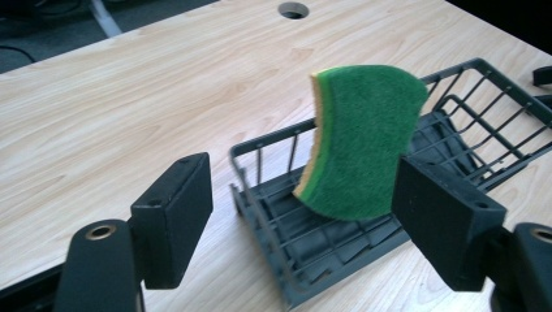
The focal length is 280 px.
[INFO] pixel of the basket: x=274, y=139
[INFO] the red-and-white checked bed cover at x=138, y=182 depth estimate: not in view
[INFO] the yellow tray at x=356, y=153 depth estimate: not visible
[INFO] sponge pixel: x=369, y=147
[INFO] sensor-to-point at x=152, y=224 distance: 6.8 cm
